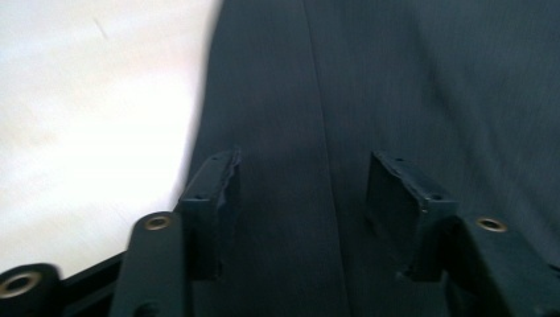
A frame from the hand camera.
At what distance from the camera does point (x=534, y=188) appear, in centimeters?
13.2
I'm checking: point (x=287, y=106) further than 20 centimeters from the camera?
Nope.
Measure how much further back point (x=441, y=54) is relative to point (x=363, y=144). (in centimeters)
2.7
